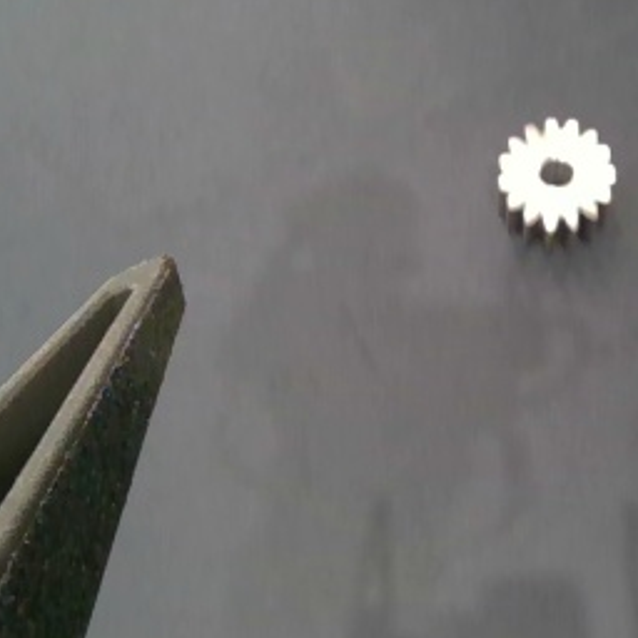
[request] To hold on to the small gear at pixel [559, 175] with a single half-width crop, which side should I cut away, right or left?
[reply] left
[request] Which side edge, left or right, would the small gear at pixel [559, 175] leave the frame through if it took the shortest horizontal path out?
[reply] right
